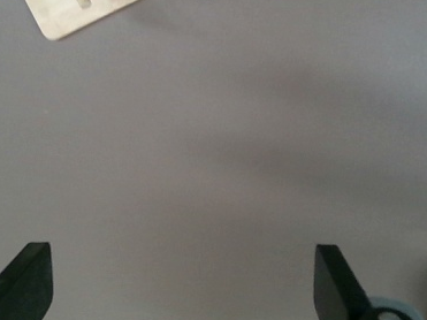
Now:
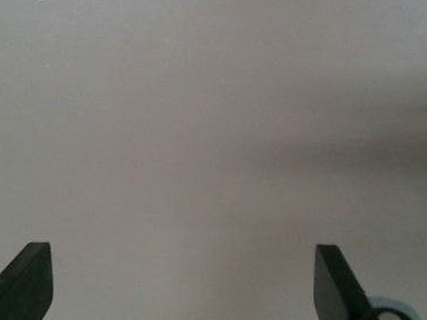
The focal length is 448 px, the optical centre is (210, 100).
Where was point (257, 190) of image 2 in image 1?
[238, 276]
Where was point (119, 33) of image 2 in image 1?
[128, 95]
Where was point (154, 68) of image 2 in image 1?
[159, 137]
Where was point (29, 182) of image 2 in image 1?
[1, 227]
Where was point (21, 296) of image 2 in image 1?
on the gripper
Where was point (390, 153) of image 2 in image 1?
[377, 263]
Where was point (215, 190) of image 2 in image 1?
[196, 269]
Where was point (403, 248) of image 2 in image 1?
out of view
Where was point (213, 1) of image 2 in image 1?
[233, 82]
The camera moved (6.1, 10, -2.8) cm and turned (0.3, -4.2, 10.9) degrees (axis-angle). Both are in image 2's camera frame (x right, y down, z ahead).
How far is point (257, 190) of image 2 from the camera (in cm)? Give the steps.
Match in image 1: (238, 276)
Lens distortion: small
With the camera's turn undone = (238, 276) rotated by (-0.3, 4.2, -10.9) degrees = (305, 269)
Shift in y = 269 − 190 = 79 px
Pixels from centre = 269 − 100 = 169 px
Depth = (focal length × move down − pixels from centre × move ahead) / shift = (448 × 10 − 169 × (-2.8)) / 79 = (4480 − (-473.2)) / 79 = 4953.2 / 79 = 62.7 cm
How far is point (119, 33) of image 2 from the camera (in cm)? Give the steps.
Match in image 1: (128, 95)
Lens distortion: small
With the camera's turn undone = (128, 95) rotated by (-0.3, 4.2, -10.9) degrees = (162, 110)
Shift in y = 110 − 33 = 77 px
Pixels from centre = 110 − 100 = 10 px
Depth = (focal length × move down − pixels from centre × move ahead) / shift = (448 × 10 − 10 × (-2.8)) / 77 = (4480 − (-28)) / 77 = 4508 / 77 = 58.5 cm
